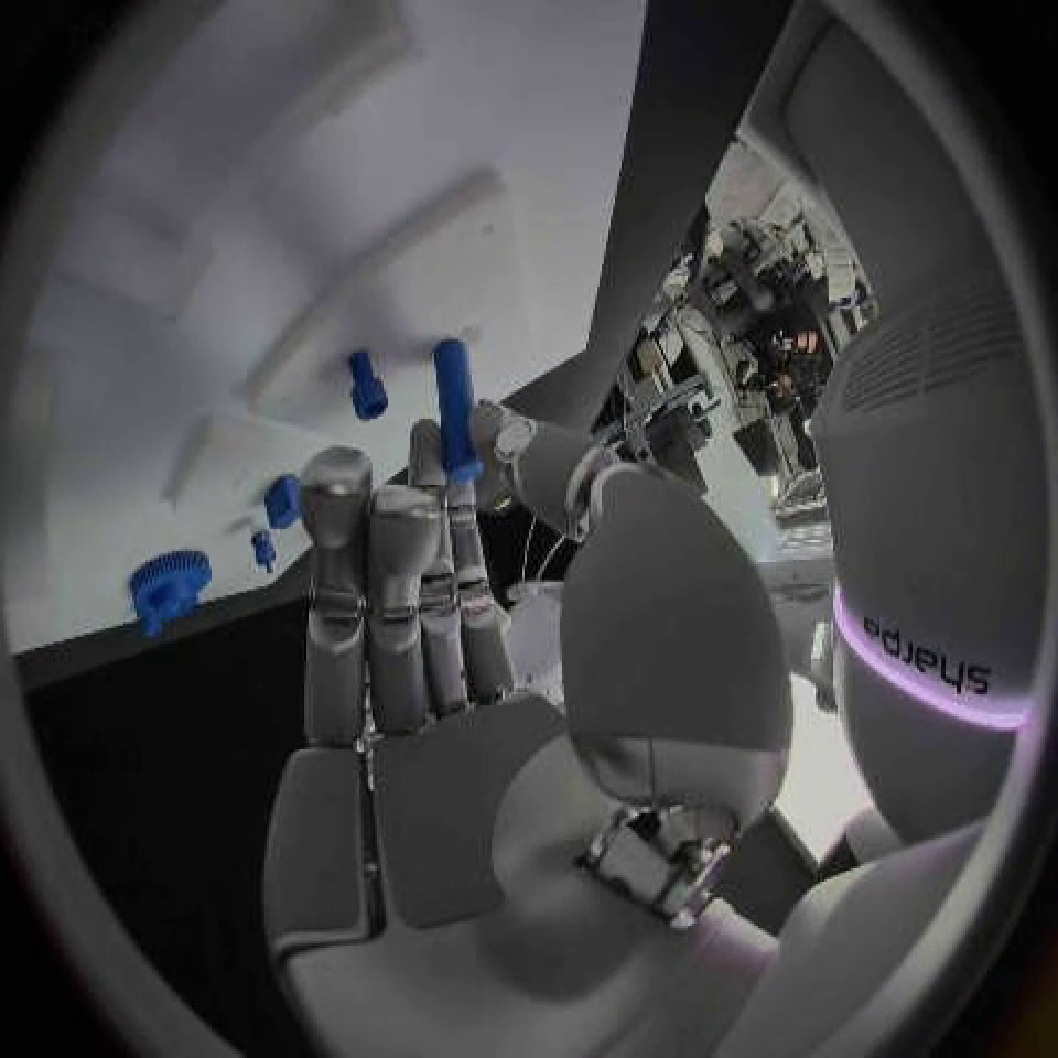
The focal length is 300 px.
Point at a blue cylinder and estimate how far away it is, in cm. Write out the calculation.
Position in the image: (461, 461)
Edge pixels: (451, 339), (464, 480)
Span in pixels = √((464 − 451)² + (480 − 339)²) = 142 px
Real span ≈ 5.3 cm
Distance from the camera = focal length × real span / span in pixels = 300 × 5.3 / 142 = 11.2 cm
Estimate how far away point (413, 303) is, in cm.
9.5
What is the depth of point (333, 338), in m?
0.085
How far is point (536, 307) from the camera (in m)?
0.141
